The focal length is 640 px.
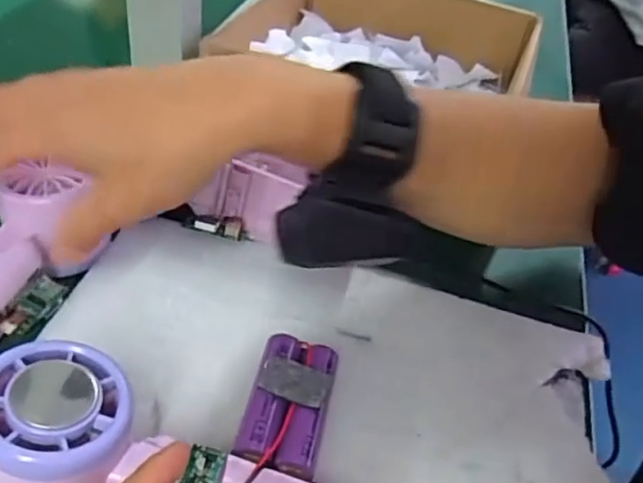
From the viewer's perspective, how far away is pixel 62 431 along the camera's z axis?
21.4 centimetres

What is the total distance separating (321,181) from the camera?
30.2 cm

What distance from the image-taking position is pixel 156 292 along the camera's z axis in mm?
339

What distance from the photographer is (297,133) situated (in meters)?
0.279

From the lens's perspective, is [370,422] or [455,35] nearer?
[370,422]

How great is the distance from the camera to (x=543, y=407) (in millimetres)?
323

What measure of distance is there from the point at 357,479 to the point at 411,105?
0.170 meters

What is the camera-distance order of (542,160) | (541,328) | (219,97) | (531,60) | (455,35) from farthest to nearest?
(455,35) → (531,60) → (541,328) → (542,160) → (219,97)

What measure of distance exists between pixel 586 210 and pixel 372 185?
124 mm

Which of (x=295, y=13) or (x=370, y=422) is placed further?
(x=295, y=13)

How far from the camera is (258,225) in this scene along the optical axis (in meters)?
0.399

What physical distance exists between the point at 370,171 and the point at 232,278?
0.105 metres

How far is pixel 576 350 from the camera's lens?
357 mm

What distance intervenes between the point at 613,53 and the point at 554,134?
3.458ft

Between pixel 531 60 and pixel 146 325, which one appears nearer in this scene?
pixel 146 325

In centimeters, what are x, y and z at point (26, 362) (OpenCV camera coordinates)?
(-11.0, 4.6, 23.2)

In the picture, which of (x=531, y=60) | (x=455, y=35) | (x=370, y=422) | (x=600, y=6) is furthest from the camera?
(x=600, y=6)

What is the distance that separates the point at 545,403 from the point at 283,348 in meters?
0.137

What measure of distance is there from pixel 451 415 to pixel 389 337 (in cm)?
5.4

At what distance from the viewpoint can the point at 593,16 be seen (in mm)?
1266

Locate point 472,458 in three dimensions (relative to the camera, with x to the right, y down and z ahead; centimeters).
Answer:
(6.9, 10.0, 29.1)

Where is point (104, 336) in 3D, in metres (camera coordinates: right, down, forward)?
(-0.109, 0.048, 0.312)

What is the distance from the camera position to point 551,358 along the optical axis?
350 millimetres
